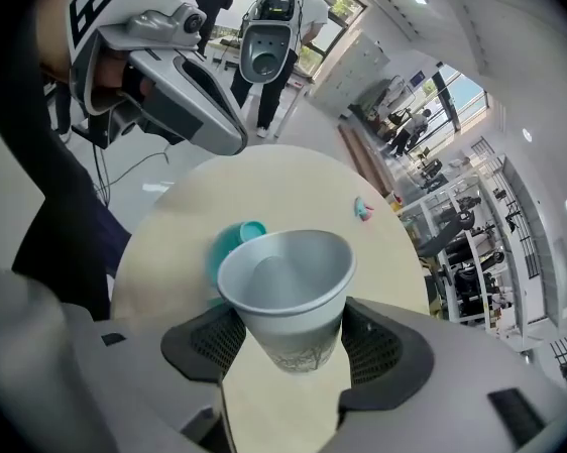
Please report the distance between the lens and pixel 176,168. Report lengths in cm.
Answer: about 106 cm
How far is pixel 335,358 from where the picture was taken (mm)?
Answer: about 237 mm
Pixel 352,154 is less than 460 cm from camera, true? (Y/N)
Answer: Y
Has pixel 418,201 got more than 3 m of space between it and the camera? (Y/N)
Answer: N
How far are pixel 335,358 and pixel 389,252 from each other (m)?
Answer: about 0.39 m
